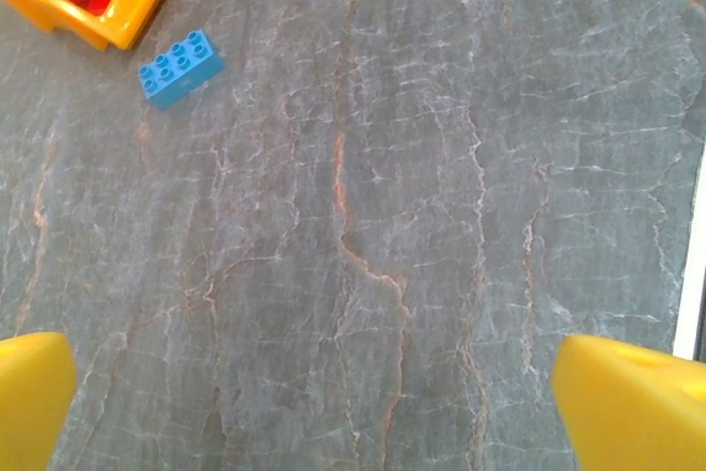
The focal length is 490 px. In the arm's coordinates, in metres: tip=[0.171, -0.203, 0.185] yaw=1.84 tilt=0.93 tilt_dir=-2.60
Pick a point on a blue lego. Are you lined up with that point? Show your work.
Blue lego: pixel (192, 61)
Going straight down, the gripper lands at: (434, 381)
Gap right in the image ≈ -0.154 m
Gap up in the image ≈ 0.227 m
Image right, in the arm's axes = (cos(yaw), sin(yaw)) = (cos(1.84), sin(1.84)) = (-0.266, 0.964)
Image up, in the arm's axes = (-sin(yaw), cos(yaw)) = (-0.964, -0.266)
Move = gap right · image right + gap up · image up = -0.154 · (-0.266, 0.964) + 0.227 · (-0.964, -0.266) = (-0.178, -0.209) m
New position = tip + move = (0.171, -0.203) + (-0.178, -0.209) = (-0.007, -0.412) m
Distance to move = √((-0.178)² + (-0.209)²) = 0.275 m
Lined up (within 0.02 m)? 0.275 ≥ 0.02, so no
